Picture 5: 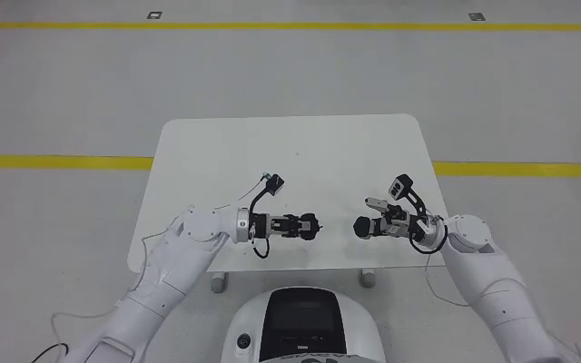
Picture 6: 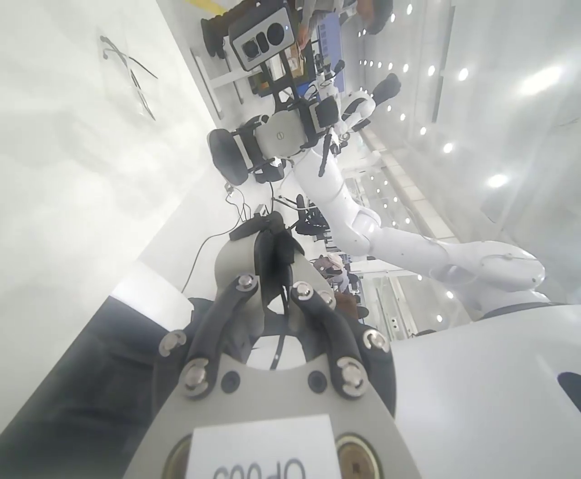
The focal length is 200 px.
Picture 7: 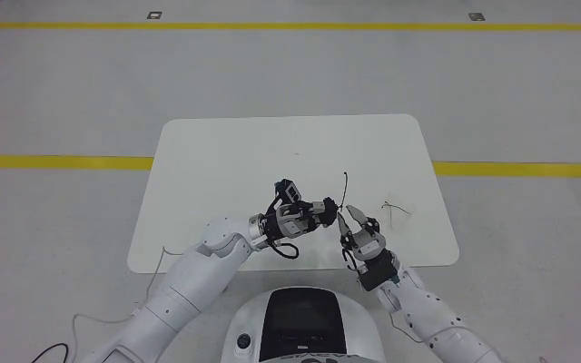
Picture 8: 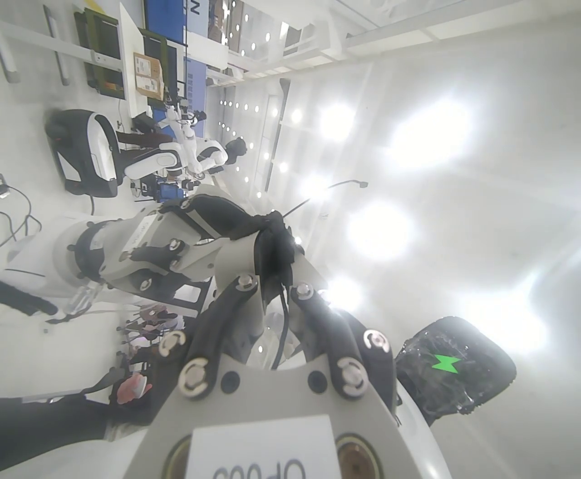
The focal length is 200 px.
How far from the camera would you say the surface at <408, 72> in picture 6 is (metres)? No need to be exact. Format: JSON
{"value_m": 5.0}

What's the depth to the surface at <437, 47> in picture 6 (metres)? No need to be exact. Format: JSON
{"value_m": 4.3}

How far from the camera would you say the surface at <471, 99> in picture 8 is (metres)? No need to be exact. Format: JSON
{"value_m": 4.4}

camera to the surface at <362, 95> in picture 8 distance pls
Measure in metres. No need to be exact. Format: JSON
{"value_m": 6.1}

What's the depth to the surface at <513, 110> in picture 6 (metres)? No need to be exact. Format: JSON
{"value_m": 3.4}

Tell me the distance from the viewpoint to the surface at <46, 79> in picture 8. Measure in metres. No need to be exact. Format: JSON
{"value_m": 1.5}

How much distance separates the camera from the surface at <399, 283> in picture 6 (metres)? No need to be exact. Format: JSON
{"value_m": 4.7}

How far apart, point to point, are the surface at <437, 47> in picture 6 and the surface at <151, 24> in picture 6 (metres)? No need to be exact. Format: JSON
{"value_m": 6.5}

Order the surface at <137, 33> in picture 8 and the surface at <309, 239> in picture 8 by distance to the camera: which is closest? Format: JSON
{"value": "surface at <137, 33> in picture 8"}

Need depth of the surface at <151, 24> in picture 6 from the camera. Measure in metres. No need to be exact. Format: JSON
{"value_m": 0.3}

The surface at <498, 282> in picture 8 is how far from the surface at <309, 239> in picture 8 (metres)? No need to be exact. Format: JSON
{"value_m": 4.4}

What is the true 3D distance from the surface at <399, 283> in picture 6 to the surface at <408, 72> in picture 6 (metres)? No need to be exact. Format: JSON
{"value_m": 5.2}

